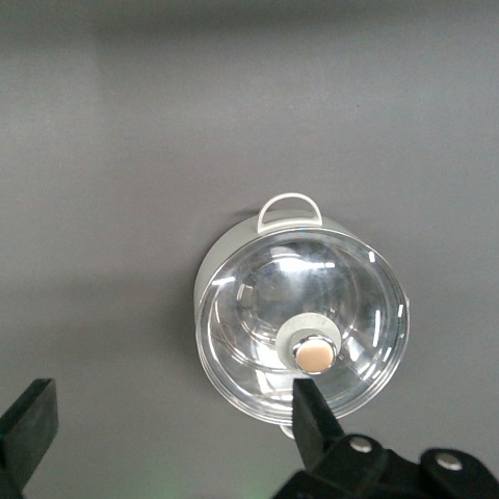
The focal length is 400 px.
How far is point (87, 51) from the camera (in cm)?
51.6
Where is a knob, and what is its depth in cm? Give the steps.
Pixel: (313, 356)
Edges: (301, 369), (329, 341)
Apparent size = sqrt((329 - 301)^2 + (369 - 341)^2) = 40 px
Actual size: about 4.0 cm
Distance = focal length * actual size / apparent size = 400 * 4.0 / 40 = 40.0 cm
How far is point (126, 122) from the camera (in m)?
0.534
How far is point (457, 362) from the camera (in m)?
0.603
